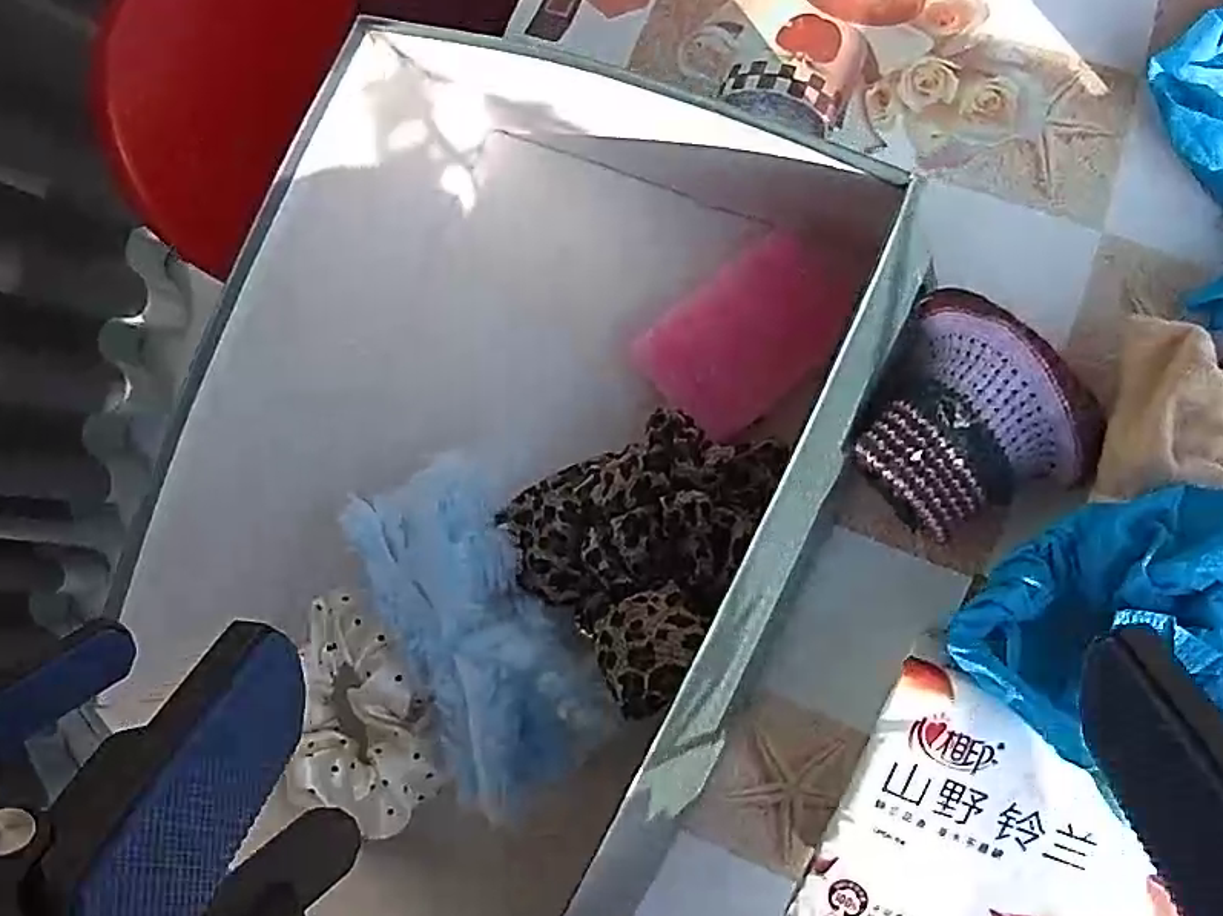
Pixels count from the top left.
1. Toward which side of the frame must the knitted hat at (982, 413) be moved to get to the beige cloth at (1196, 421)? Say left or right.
Right.
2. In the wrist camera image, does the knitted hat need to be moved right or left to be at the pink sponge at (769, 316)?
Left.
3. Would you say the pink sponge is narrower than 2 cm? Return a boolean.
False
